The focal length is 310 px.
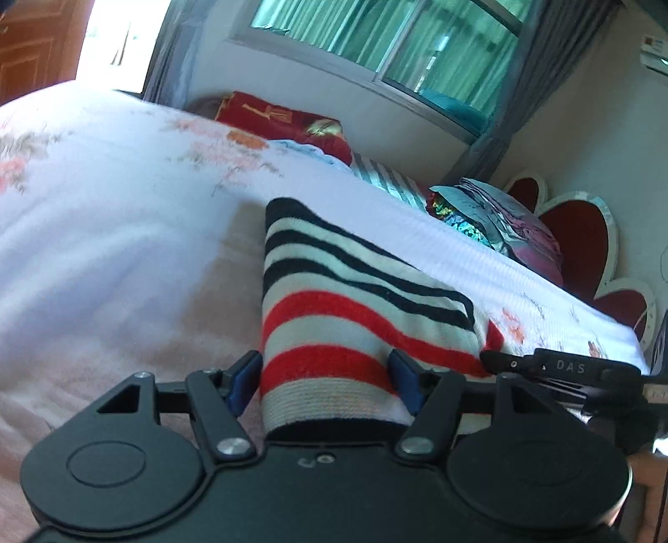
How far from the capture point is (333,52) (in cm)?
139.8

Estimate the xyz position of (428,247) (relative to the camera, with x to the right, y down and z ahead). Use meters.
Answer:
(0.133, -0.046, 0.391)

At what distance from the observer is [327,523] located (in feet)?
0.132

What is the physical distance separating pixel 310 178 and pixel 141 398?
13.58 inches

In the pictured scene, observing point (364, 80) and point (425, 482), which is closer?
point (425, 482)

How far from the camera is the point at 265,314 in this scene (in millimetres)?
158

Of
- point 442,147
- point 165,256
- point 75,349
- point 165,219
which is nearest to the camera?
point 75,349

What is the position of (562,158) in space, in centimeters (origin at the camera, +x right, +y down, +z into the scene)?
(153.3, -81.5, 146.8)

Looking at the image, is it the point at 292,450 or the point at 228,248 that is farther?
the point at 228,248

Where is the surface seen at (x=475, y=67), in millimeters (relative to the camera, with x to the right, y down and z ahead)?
(1015, -1475, 1562)

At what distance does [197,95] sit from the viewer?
53.28 inches

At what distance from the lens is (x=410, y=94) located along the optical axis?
1547mm

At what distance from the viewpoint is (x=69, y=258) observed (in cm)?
14.0

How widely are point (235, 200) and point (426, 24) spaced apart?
6.448ft

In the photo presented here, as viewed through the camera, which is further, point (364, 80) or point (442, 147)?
point (442, 147)

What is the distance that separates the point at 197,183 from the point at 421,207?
136.8cm

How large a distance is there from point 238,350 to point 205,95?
170.5cm

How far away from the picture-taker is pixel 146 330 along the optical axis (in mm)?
144

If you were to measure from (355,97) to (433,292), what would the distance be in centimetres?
163.4

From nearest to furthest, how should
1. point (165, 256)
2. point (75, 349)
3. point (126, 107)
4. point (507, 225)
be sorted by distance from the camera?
point (75, 349)
point (165, 256)
point (126, 107)
point (507, 225)

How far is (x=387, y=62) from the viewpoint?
4.659 feet

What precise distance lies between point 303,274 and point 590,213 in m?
1.796

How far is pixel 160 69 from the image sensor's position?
3.744 feet
